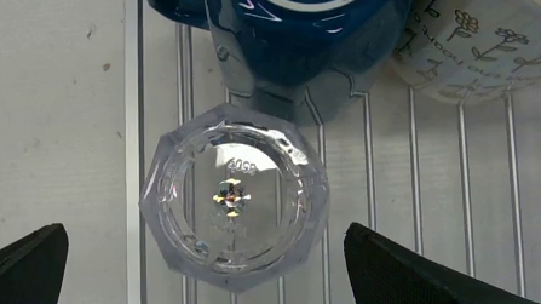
- lateral offset of the white speckled mug at (494, 29) from the gripper fingers?
- right by 9.6 centimeters
